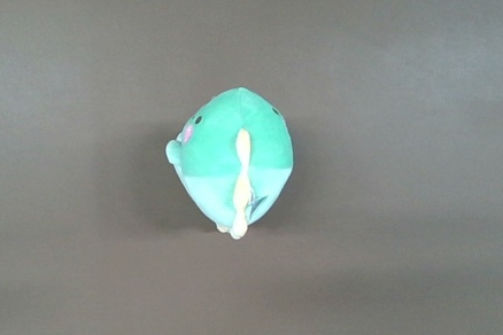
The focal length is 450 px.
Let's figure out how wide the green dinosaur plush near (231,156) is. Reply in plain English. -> I'd put it at 0.109 metres.
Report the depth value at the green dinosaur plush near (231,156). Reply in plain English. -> It's roughly 0.375 metres from the lens.
